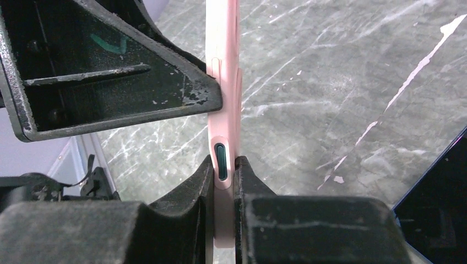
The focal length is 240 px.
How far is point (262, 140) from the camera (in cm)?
27.7
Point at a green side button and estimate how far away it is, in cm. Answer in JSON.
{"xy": [221, 161], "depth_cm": 12.1}
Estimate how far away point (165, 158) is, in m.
0.367
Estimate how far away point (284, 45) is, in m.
0.302
